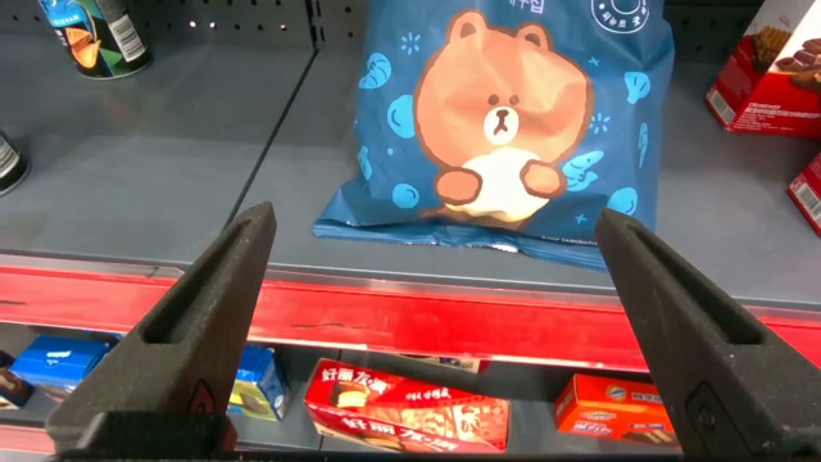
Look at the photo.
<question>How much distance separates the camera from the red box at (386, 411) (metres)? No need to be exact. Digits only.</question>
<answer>0.45</answer>
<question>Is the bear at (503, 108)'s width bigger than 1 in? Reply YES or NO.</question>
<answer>YES.</answer>
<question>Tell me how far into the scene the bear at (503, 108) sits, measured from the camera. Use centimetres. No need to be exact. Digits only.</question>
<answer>17</answer>
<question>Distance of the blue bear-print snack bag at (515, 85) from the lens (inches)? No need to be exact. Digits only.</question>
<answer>7</answer>
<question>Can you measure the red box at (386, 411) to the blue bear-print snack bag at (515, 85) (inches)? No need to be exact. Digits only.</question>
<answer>15</answer>
